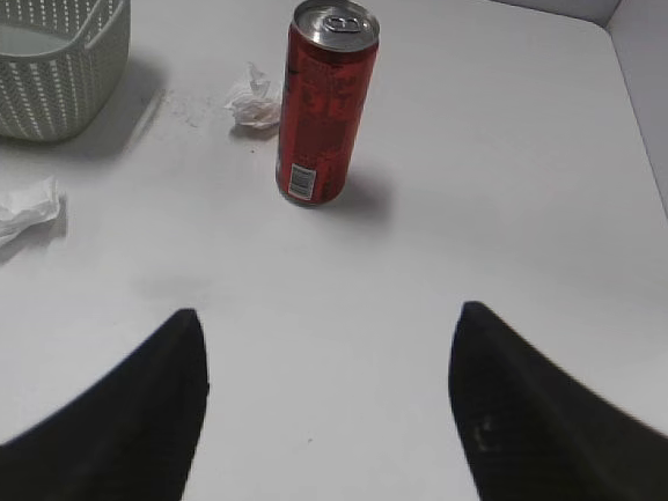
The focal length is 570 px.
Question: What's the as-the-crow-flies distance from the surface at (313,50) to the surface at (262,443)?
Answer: 9.2 inches

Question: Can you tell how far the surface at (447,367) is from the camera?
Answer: 15.0 inches

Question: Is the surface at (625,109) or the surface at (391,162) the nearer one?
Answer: the surface at (391,162)

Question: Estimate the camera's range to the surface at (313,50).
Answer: 13.1 inches

